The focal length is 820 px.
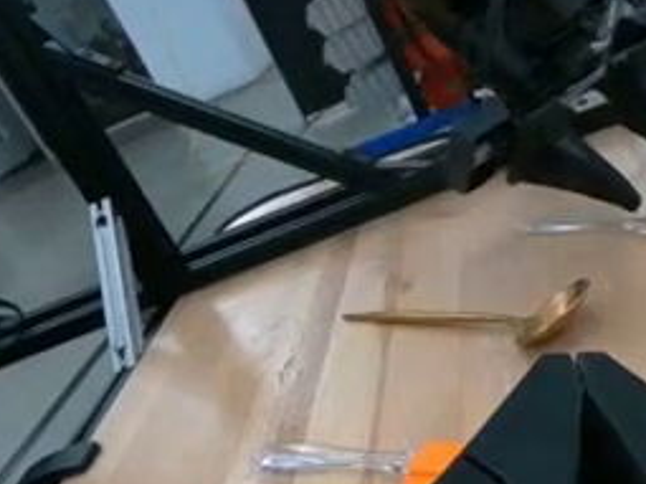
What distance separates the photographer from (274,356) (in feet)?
1.91

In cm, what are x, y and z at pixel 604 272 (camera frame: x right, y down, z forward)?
(16.5, 1.8, 46.3)

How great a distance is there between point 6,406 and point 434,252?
3099mm

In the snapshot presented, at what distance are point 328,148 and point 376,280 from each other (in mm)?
157

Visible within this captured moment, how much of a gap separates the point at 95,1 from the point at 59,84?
15.764ft

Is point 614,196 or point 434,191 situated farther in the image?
point 434,191

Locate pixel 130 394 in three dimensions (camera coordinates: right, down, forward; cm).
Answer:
(-13.7, 11.3, 64.6)

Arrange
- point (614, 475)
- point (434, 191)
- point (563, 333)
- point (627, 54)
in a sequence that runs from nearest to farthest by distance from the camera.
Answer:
point (614, 475) → point (563, 333) → point (627, 54) → point (434, 191)

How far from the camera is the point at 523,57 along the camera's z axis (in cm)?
46.8

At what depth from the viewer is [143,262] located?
0.78 meters

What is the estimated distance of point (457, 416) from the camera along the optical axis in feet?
1.35

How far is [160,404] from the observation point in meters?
0.60

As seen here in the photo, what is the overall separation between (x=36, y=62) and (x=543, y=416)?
2.321ft

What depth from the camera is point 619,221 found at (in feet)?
1.66

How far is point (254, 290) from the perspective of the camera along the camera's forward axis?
2.355 feet

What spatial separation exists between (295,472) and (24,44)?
0.45 metres

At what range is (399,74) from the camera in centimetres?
277.6

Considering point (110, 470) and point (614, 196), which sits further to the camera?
point (110, 470)

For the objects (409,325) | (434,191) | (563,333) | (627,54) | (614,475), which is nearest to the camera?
(614,475)

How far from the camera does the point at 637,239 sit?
47.6 cm

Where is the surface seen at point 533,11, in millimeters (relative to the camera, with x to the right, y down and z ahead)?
(118, -130, 449)

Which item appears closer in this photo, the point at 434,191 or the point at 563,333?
the point at 563,333

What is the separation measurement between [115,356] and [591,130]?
0.43 metres
